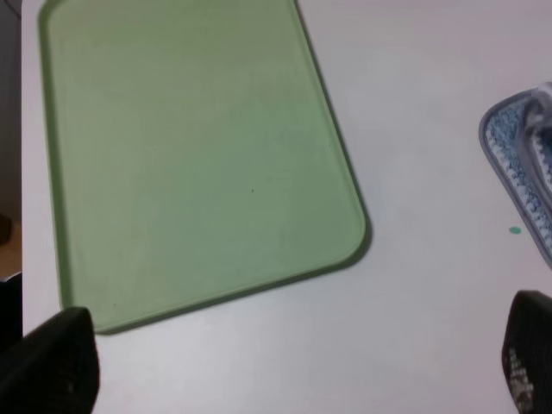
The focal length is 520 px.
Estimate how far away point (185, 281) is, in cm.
44.6
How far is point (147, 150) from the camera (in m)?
0.499
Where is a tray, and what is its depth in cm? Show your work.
Position in the image: (198, 155)
Edges: (49, 169), (342, 144)
Apparent size = sqrt((342 - 49)**2 + (169 - 144)**2) = 294 px
True size ~ 27.9 cm
Distance from the camera = focal length * true size / apparent size = 520 * 27.9 / 294 = 49.3 cm
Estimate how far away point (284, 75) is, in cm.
50.1
